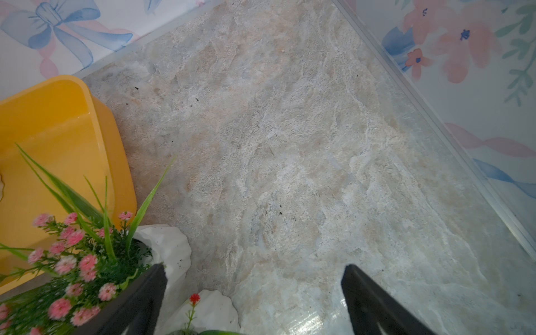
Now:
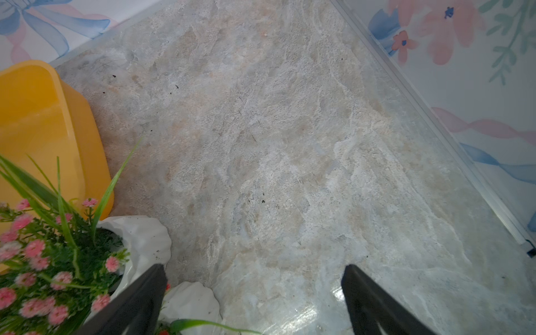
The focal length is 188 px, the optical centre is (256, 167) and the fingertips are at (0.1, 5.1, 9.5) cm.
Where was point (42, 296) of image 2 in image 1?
[87, 305]
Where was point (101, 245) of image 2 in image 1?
[133, 255]
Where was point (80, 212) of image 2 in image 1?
[115, 224]
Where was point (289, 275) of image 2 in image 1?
[306, 287]
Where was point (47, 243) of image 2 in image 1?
[97, 258]
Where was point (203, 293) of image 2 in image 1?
[223, 302]
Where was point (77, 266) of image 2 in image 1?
[117, 277]
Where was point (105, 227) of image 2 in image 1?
[135, 238]
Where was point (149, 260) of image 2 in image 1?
[174, 269]
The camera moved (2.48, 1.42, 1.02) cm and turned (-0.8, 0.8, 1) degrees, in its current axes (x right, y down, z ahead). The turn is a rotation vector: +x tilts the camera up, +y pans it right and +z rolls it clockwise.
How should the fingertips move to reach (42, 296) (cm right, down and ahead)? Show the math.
In image 1: (87, 305)
Lens distortion: small
Corrected for the turn = (87, 305) rotated by (0.8, -0.8, -1) degrees = (86, 306)
Shift in x = 86 - 42 = 44 px
Pixels from centre = 86 - 256 = -170 px
Depth = (focal length * move right - pixels from centre * move ahead) / shift = (188 * 2.48 - (-170) * 1.02) / 44 = (466.24 - (-173.4)) / 44 = 639.64 / 44 = 14.5 cm
Right of the camera ≈ -16.6 cm
Down from the camera ≈ 9.3 cm
Offset = (right, down, depth) - fingertips = (-16.6, 9.3, 14.5) - (0.1, 5.1, 9.5) = (-16.7, 4.2, 5.0) cm
Would closing now pinch that exact spot? no
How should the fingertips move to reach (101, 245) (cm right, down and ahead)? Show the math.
In image 1: (133, 255)
Lens distortion: small
Corrected for the turn = (133, 255) rotated by (0.8, -0.8, -1) degrees = (132, 255)
Shift in x = 132 - 101 = 31 px
Pixels from centre = 132 - 256 = -124 px
Depth = (focal length * move right - pixels from centre * move ahead) / shift = (188 * 2.48 - (-124) * 1.02) / 31 = (466.24 - (-126.48)) / 31 = 592.72 / 31 = 19.1 cm
Right of the camera ≈ -15.8 cm
Down from the camera ≈ 7.4 cm
Offset = (right, down, depth) - fingertips = (-15.8, 7.4, 19.1) - (0.1, 5.1, 9.5) = (-15.9, 2.3, 9.6) cm
Would closing now pinch that exact spot? no
